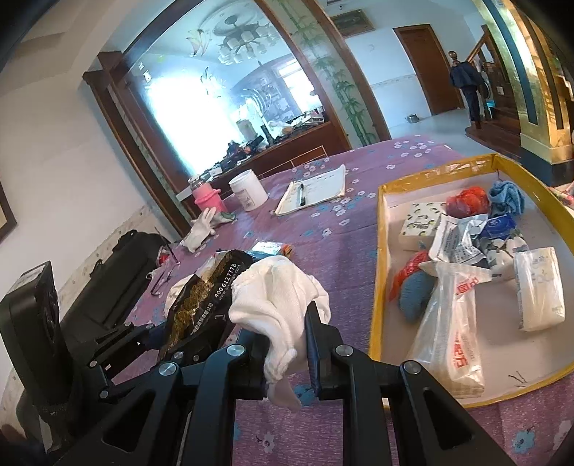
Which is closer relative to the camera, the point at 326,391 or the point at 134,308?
the point at 326,391

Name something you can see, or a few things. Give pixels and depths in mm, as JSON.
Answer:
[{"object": "white cloth", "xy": [277, 306], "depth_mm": 98}, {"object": "plastic bag", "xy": [454, 331], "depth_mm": 107}, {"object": "black foil bag", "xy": [204, 292], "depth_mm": 167}]

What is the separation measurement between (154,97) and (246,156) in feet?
3.36

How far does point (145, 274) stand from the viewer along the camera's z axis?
130.1cm

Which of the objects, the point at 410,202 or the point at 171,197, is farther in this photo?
the point at 171,197

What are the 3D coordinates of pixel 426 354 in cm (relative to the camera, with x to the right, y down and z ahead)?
(9.7, 8.2, 11.6)

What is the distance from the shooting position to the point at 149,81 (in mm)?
1235

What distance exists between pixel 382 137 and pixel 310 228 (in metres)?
1.13

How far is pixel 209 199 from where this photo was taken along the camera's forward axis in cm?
71.0

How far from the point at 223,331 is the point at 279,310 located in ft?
0.30

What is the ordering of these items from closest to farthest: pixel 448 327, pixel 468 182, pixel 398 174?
pixel 448 327 → pixel 468 182 → pixel 398 174

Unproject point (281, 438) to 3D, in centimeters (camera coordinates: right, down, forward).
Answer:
(-0.4, 17.0, 12.7)

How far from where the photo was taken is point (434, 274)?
0.16m

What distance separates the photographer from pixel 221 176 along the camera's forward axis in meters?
1.40

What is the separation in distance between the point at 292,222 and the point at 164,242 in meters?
1.46

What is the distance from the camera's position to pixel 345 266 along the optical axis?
28.3 cm

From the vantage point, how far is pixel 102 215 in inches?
52.08

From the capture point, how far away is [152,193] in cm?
160.7
